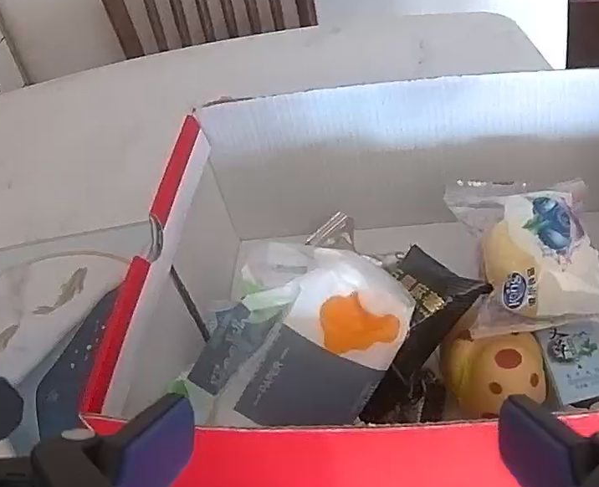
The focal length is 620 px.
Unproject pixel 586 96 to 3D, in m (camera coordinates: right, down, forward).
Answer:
(0.166, -0.087, 0.329)

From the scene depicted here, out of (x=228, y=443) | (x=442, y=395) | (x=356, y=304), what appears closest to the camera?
(x=228, y=443)

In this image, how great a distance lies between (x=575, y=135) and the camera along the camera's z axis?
349mm

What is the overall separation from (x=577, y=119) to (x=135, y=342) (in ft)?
0.904

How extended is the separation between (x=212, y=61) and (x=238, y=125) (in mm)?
317

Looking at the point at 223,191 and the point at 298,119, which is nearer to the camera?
the point at 298,119

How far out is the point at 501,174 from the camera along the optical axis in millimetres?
378

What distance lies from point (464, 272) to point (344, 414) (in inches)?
5.89

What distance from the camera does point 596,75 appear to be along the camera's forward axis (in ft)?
1.045

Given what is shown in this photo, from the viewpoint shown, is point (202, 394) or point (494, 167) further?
point (494, 167)

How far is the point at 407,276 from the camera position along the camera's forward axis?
29.9 centimetres

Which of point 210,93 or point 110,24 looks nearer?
point 210,93

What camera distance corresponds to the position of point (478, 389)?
0.266m

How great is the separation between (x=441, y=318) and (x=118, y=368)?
14.8 cm

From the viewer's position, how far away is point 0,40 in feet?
4.246

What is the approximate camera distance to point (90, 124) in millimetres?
622

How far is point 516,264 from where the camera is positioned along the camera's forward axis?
27.6cm

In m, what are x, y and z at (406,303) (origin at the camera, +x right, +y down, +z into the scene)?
(0.047, 0.026, 0.271)

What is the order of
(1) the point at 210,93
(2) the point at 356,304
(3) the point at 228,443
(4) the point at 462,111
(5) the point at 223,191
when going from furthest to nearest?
1. (1) the point at 210,93
2. (5) the point at 223,191
3. (4) the point at 462,111
4. (2) the point at 356,304
5. (3) the point at 228,443

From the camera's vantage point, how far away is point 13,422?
16.0 centimetres

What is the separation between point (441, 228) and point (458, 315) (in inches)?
5.03

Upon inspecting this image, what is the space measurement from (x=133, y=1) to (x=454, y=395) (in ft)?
4.013

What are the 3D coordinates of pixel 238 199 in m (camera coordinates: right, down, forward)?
(-0.040, -0.029, 0.413)
